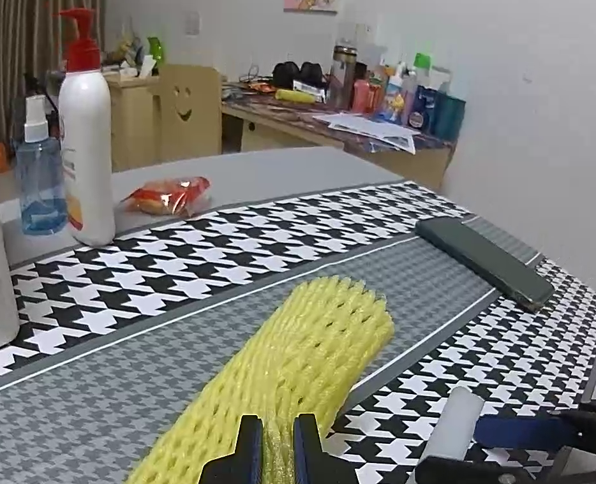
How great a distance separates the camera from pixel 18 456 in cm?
13.0

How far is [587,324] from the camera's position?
1.096ft

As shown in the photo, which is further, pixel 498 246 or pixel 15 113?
pixel 15 113

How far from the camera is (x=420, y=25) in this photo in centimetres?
113.8

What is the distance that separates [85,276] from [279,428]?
8.60 inches

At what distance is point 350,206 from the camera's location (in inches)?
17.96

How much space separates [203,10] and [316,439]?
2316 millimetres

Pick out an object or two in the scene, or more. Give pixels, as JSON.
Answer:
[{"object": "yellow foam net", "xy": [274, 366]}]

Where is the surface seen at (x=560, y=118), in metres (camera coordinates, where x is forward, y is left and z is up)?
(0.909, -0.743, 0.397)

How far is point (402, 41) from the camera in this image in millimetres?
1201

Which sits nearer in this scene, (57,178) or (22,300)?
(22,300)

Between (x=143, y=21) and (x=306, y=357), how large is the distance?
3.03m

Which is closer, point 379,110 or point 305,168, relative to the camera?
point 305,168

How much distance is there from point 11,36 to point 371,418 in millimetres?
3756

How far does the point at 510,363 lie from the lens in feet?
0.84

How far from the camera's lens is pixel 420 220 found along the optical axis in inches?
16.58

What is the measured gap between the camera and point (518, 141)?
3.360 feet

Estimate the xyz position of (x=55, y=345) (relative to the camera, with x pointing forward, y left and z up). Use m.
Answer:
(0.198, 0.146, -0.056)
